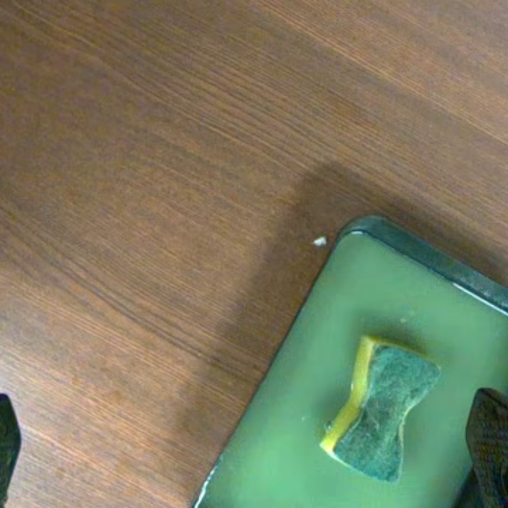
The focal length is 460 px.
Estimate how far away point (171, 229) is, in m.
0.357
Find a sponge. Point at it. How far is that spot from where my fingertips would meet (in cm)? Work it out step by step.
Where the fingertips would meet: pixel (242, 416), depth ≈ 9.5 cm
Sponge: pixel (394, 376), depth ≈ 33.1 cm
Forward = object depth − fingertip depth = 33.1 − 9.5 = 23.6 cm
Right of the fingertips ≈ 10.8 cm
Down from the fingertips ≈ 5.4 cm
Distance = √(forward² + right² + down²) = √(23.6² + 10.8² + 5.4²) = 26.5 cm
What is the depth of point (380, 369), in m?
0.333
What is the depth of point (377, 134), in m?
0.369
